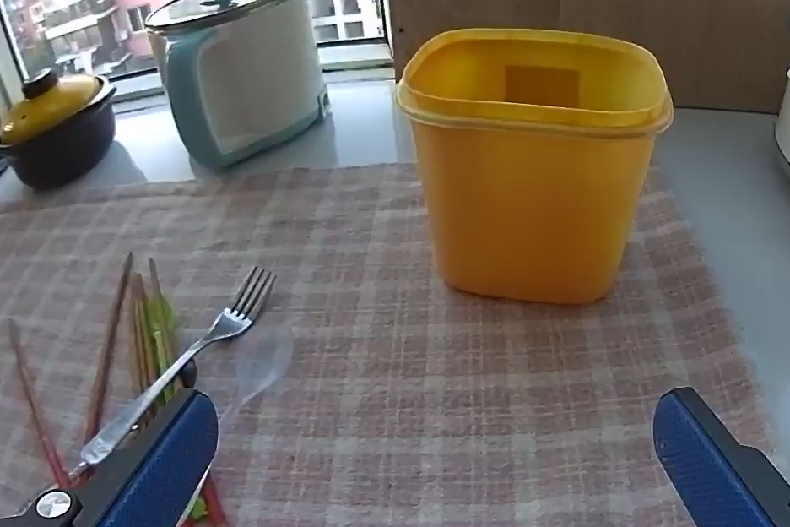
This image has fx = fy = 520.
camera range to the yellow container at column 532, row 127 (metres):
0.230
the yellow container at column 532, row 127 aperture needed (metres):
0.119
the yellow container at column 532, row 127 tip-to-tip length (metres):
0.173
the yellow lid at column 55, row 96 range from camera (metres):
0.460
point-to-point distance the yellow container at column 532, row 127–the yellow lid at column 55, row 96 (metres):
0.545
